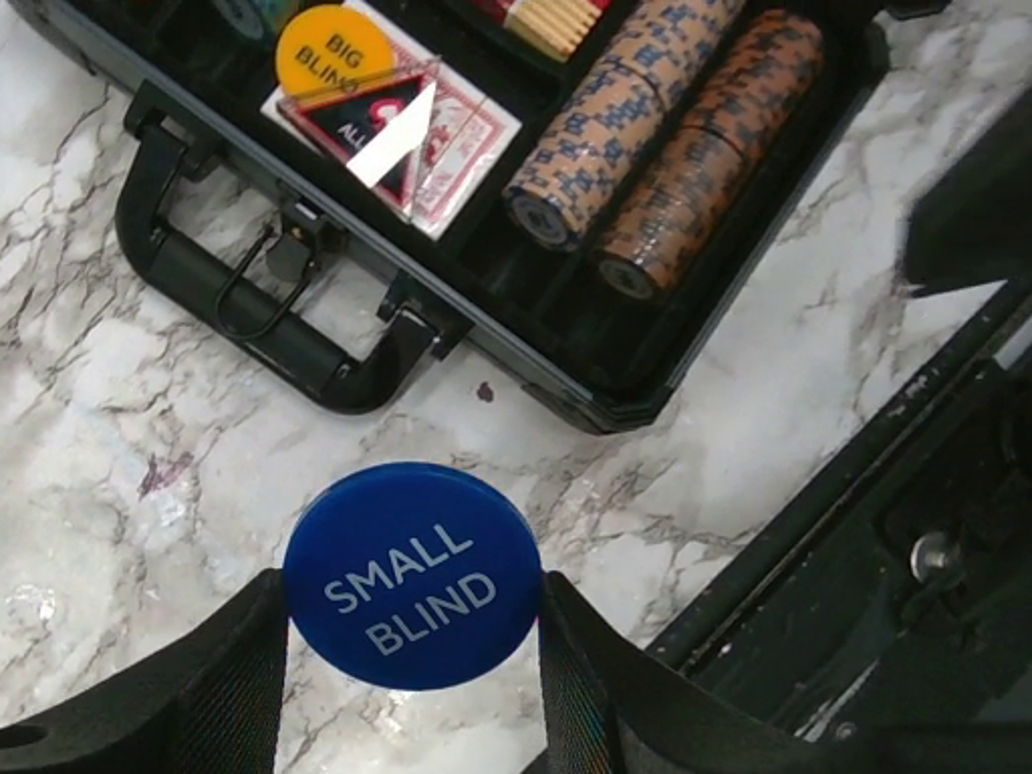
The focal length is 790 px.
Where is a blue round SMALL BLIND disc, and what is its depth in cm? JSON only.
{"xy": [410, 569], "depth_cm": 14.4}
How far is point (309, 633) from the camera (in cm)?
15.1
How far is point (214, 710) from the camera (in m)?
0.093
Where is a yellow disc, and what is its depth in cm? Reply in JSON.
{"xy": [333, 47], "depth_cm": 32.4}
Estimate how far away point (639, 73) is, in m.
0.327
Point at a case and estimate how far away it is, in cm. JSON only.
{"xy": [597, 353], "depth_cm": 35.5}
